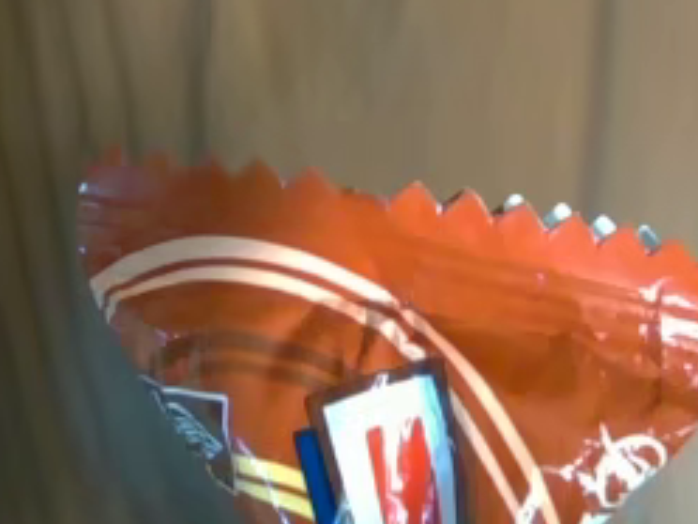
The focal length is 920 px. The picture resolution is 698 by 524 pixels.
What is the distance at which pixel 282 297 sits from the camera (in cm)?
6.9

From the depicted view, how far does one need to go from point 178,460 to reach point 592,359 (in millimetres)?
129

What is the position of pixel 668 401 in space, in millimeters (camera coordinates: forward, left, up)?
(73, -26, -11)

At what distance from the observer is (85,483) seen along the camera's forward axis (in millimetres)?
188

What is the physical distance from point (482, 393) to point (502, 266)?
0.035ft

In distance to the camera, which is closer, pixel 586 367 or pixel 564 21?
pixel 586 367

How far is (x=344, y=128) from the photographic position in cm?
17.6

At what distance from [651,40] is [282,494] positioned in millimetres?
129

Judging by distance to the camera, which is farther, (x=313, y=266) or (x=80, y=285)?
(x=80, y=285)

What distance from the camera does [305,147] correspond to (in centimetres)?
17.8

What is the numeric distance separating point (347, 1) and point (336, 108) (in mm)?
21

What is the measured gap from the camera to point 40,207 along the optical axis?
0.189m

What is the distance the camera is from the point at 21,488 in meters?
0.191

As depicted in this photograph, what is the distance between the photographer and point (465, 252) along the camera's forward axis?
2.88 inches

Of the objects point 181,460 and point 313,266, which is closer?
point 313,266

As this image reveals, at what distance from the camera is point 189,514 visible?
0.184m

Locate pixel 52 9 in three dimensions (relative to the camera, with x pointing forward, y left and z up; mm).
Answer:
(189, 61, 52)

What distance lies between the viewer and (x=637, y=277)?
2.96 inches

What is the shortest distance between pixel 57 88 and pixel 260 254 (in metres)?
0.134

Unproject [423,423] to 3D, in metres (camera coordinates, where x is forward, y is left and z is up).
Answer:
(0.068, -0.006, -0.012)
